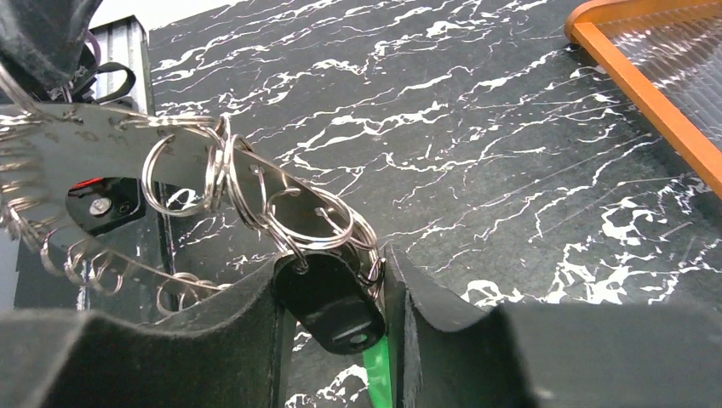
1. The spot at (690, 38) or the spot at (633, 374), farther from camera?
Of the spot at (690, 38) and the spot at (633, 374), the one with the larger depth is the spot at (690, 38).
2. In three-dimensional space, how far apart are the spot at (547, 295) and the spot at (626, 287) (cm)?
The Euclidean distance from the spot at (547, 295) to the spot at (626, 287) measures 5.1 centimeters.
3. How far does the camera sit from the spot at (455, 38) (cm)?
Measured from the camera, the spot at (455, 38) is 43.5 centimeters away.
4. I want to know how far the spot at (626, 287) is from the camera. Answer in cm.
From the lens, the spot at (626, 287) is about 24.1 centimeters away.
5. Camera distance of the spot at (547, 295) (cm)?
The range from the camera to the spot at (547, 295) is 24.6 centimeters.
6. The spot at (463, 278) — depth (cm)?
The spot at (463, 278) lies at roughly 26.0 centimeters from the camera.
